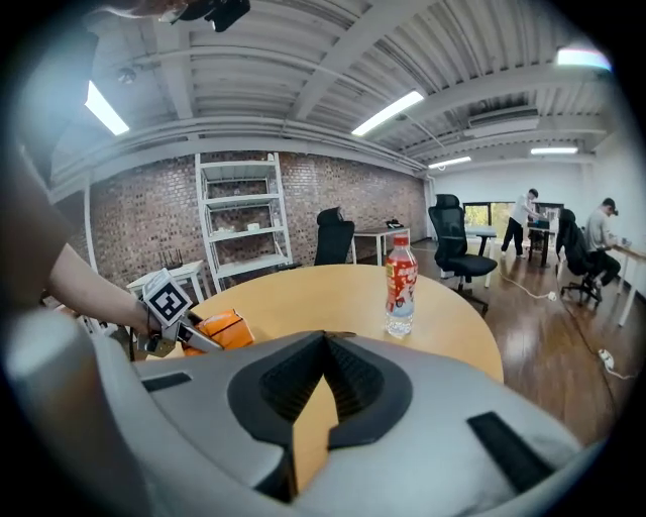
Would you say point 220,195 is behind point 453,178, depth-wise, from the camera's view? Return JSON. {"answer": false}
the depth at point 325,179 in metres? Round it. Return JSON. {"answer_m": 2.7}
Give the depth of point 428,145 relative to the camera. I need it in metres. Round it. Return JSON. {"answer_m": 2.8}
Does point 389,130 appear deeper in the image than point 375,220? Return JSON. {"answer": false}
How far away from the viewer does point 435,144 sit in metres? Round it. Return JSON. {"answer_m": 2.7}
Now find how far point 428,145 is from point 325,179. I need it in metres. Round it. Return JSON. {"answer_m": 2.8}
